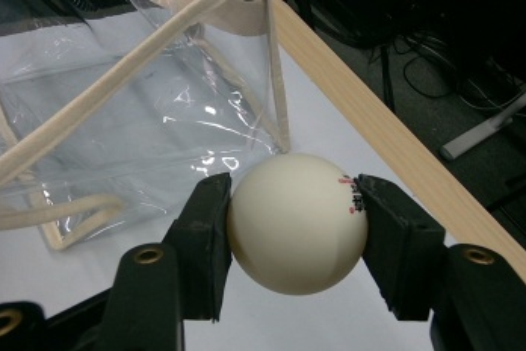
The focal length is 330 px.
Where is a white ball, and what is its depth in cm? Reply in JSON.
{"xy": [298, 221], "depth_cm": 8.1}
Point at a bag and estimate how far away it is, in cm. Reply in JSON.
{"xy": [135, 129], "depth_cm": 35.0}
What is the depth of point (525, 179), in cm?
127.4
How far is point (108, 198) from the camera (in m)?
0.242
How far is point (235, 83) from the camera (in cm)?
41.2
